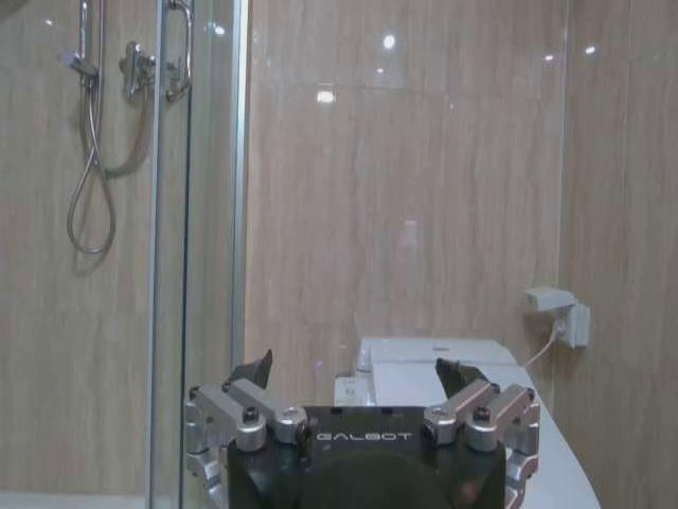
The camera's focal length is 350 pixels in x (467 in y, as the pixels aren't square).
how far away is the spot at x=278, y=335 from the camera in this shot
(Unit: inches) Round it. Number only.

45

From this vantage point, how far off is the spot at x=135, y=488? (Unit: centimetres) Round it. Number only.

108

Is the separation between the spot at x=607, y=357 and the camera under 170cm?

Yes

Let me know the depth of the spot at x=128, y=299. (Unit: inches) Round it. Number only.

43

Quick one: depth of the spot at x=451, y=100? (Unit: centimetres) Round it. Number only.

115

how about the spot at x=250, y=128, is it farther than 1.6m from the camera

No

